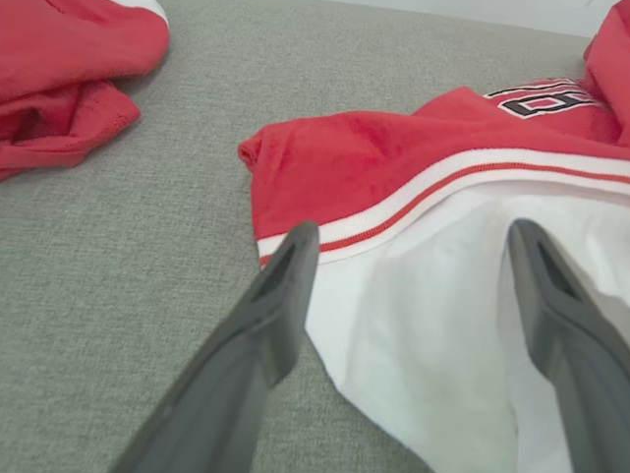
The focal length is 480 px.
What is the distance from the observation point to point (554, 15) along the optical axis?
1.827ft

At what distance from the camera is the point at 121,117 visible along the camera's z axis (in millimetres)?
236

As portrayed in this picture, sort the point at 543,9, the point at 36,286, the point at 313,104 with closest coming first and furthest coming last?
the point at 36,286 < the point at 313,104 < the point at 543,9

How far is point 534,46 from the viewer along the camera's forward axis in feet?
1.091

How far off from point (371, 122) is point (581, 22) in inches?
21.02

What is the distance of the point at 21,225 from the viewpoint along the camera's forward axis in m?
0.209

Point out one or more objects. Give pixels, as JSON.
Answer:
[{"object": "hem", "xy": [447, 341]}]

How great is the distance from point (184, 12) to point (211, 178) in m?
0.191

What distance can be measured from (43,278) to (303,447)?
0.112 metres

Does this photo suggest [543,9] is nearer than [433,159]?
No

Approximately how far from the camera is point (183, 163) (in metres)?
0.231

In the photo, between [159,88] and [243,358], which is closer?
[243,358]

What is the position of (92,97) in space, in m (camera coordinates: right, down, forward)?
(-0.102, -0.065, 0.237)

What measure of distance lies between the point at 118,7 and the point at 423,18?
0.215 metres

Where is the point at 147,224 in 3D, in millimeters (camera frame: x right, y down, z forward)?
(-67, -5, 209)

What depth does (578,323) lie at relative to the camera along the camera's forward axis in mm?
72

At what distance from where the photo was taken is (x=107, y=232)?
0.206 m

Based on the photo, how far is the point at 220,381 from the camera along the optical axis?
7.4 centimetres
